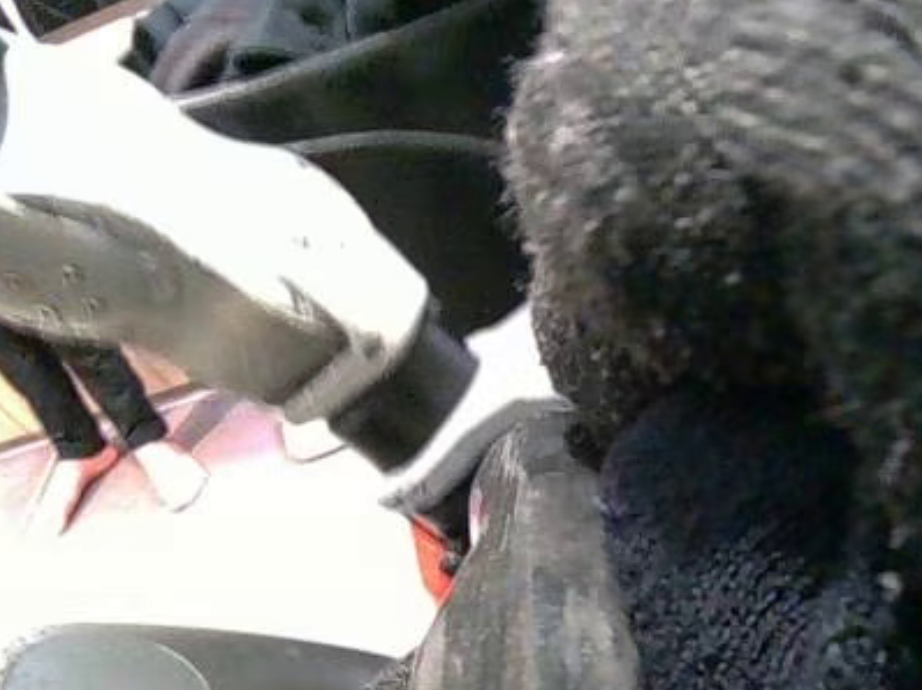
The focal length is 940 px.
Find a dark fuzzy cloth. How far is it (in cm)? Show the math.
Location: (758, 603)
Edge pixels: (644, 683), (894, 643)
Size in pixels = sqrt((894 - 644)^2 + (683 - 643)^2) = 253 px
Physical size ≈ 1.5 cm
Depth = focal length * physical size / size in pixels = 940 * 1.5 / 253 = 5.6 cm
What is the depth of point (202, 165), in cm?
21.8
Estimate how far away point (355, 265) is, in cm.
23.8
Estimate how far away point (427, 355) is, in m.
0.254
